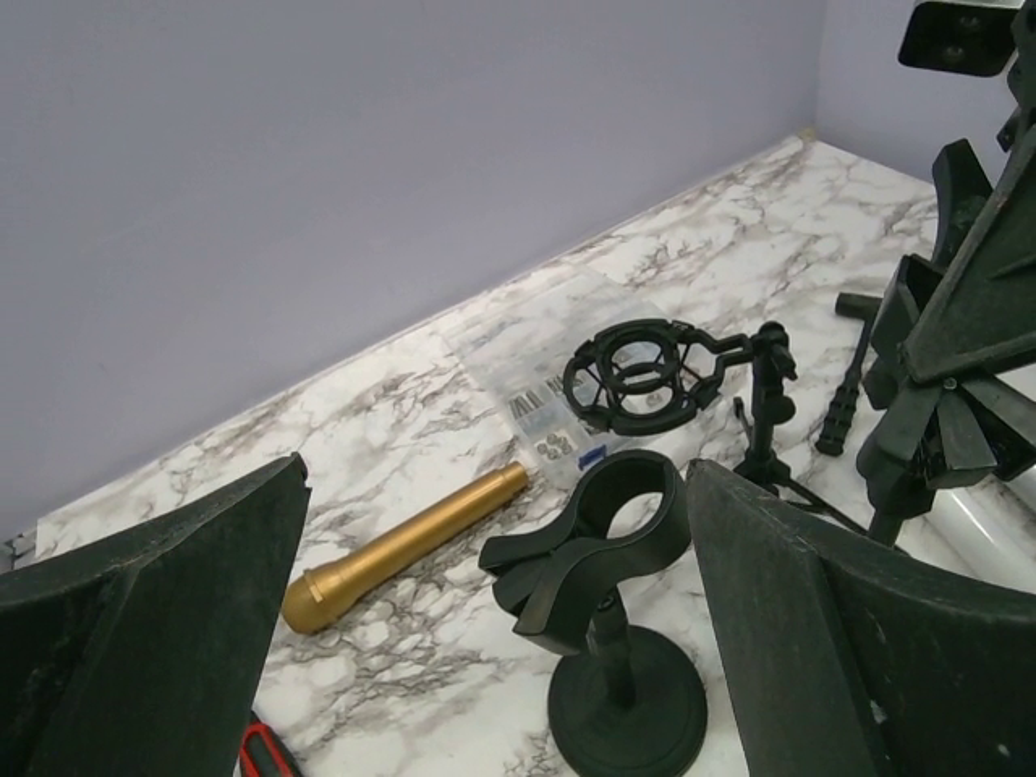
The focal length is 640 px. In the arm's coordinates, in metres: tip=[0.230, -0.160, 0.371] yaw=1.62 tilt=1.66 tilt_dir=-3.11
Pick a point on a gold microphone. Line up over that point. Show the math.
Gold microphone: pixel (329, 590)
Going straight down, the gripper lands: below the image
Offset right in the image ≈ -0.216 m
Offset up in the image ≈ 0.158 m
Image right, in the arm's axes = (cos(yaw), sin(yaw)) = (cos(1.62), sin(1.62)) = (-0.049, 0.999)
Image up, in the arm's axes = (-sin(yaw), cos(yaw)) = (-0.999, -0.049)
Move = offset right × image right + offset up × image up = -0.216 × (-0.049, 0.999) + 0.158 × (-0.999, -0.049) = (-0.147, -0.224) m
Goal = tip + move = (0.230, -0.160) + (-0.147, -0.224) = (0.083, -0.384) m
Distance to move = √((-0.147)² + (-0.224)²) = 0.268 m
Lined up already (within 0.02 m)? 0.268 ≥ 0.02, so no
